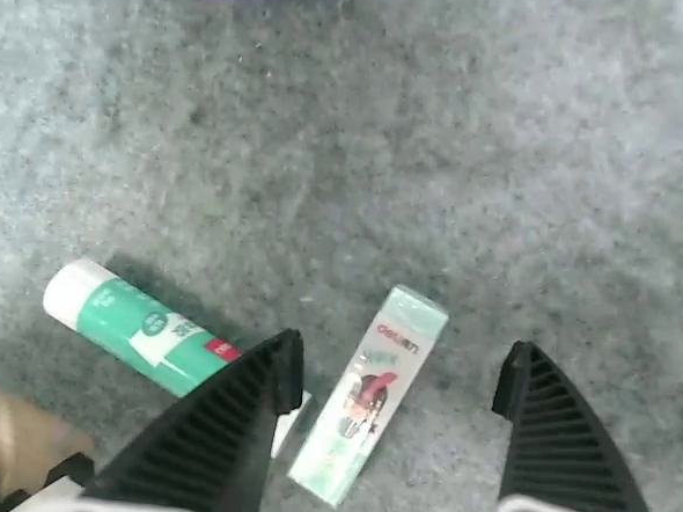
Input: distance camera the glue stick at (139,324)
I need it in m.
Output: Looks like 0.147 m.
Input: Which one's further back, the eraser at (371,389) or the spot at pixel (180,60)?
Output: The spot at pixel (180,60), I'd say.
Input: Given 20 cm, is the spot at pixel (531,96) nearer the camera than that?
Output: yes
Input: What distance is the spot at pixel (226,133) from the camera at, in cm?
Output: Close to 15.9 cm.
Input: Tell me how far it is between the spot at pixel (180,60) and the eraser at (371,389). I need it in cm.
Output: ~11.4 cm
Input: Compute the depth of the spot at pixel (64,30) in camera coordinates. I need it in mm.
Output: It's roughly 171 mm from the lens.
